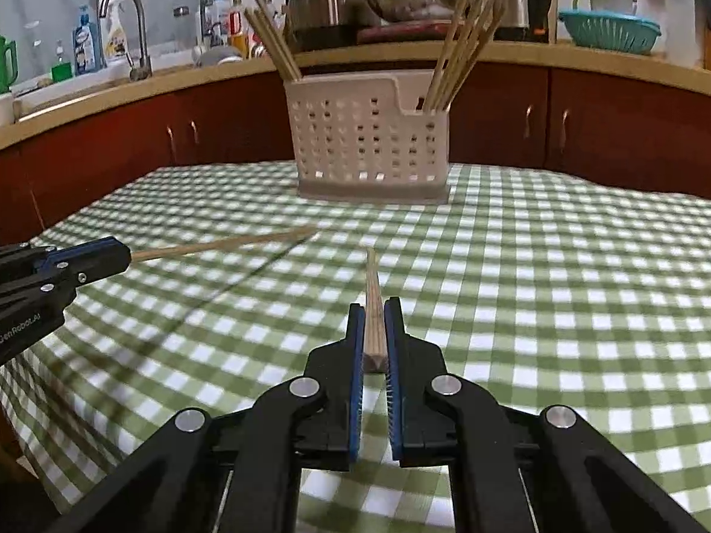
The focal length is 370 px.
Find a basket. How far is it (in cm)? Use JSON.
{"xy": [363, 141], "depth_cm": 39.6}
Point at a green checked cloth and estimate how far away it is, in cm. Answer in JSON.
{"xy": [641, 310], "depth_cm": 21.7}
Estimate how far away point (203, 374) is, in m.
0.201
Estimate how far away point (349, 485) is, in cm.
13.7
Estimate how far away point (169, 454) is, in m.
0.050
